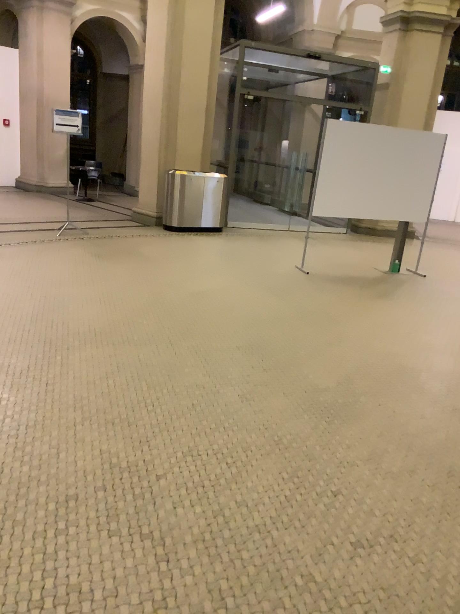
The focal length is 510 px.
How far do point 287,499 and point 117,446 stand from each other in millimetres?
871

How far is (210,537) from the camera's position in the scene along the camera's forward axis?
2.00 meters

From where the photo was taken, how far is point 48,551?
72.8 inches

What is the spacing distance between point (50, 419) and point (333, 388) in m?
1.82

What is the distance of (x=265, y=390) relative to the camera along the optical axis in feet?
10.8

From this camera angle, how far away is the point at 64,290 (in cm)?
480

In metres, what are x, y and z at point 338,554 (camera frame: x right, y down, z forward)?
(0.43, 0.99, 1.98)

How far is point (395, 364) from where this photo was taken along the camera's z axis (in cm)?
395

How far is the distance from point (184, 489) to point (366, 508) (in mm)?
819

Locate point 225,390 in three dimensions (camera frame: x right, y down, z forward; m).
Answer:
(-0.02, 0.58, 3.22)

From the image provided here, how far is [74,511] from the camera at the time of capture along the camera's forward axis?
6.74ft

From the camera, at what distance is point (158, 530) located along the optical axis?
2002mm

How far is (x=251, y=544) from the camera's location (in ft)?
6.49

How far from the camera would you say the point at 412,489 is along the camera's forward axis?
2428 millimetres

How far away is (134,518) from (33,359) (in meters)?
1.65

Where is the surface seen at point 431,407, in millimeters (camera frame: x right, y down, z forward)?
(1316, 699, 3293)

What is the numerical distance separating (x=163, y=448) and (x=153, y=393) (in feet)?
1.92

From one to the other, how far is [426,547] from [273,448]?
33.5 inches
